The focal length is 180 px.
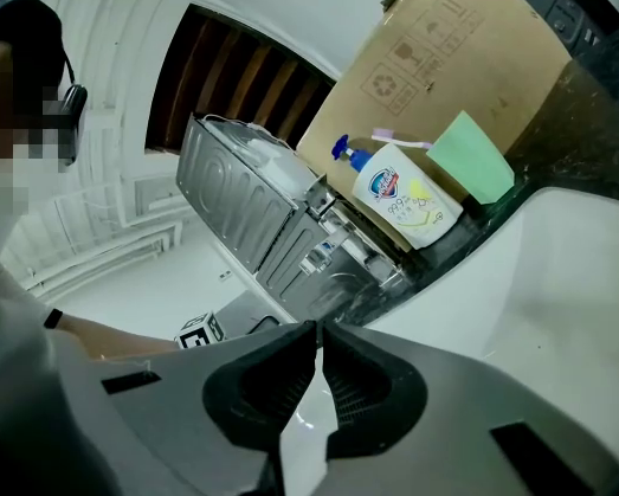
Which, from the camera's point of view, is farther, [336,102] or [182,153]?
[182,153]

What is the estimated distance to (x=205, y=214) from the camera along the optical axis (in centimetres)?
93.2

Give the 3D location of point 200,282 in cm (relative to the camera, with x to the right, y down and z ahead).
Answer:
(-140.4, 45.6, 212.2)

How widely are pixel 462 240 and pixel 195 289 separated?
251.3 cm

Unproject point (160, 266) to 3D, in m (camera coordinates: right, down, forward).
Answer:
(-1.894, 0.266, 1.923)

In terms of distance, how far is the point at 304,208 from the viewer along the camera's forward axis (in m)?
0.644

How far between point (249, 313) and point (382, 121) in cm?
221.3

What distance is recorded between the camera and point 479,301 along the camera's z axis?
0.141 metres

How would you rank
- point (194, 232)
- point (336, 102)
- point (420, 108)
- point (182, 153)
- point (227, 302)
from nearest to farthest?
point (420, 108), point (336, 102), point (182, 153), point (227, 302), point (194, 232)

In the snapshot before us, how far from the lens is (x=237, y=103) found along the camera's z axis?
1.265 m

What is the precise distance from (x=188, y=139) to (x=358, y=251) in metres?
1.101

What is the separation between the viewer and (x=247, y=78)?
3.695 feet

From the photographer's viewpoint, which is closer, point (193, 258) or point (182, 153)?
point (182, 153)

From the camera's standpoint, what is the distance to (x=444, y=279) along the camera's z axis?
17.1cm

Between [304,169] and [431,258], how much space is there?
2.413ft

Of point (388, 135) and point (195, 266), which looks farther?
point (195, 266)

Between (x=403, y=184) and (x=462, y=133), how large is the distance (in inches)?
3.66

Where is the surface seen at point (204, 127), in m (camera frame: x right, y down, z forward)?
(-0.546, -0.603, 0.726)

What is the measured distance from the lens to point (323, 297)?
762 mm

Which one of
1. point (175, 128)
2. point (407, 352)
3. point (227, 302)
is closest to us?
point (407, 352)

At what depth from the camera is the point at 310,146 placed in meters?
0.278

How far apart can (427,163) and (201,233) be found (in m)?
2.966

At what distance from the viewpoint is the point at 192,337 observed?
0.273 meters
